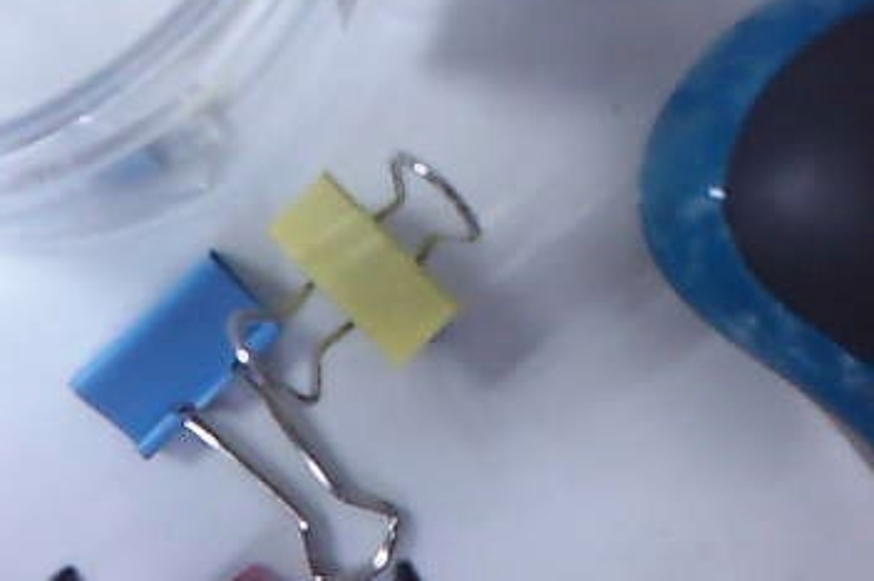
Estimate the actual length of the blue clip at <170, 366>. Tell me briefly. Roughly 1.0 inches at its longest.
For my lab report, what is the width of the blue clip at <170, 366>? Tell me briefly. Close to 0.6 inches.
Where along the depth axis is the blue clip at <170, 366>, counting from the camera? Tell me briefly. Roughly 6.0 inches from the viewpoint.
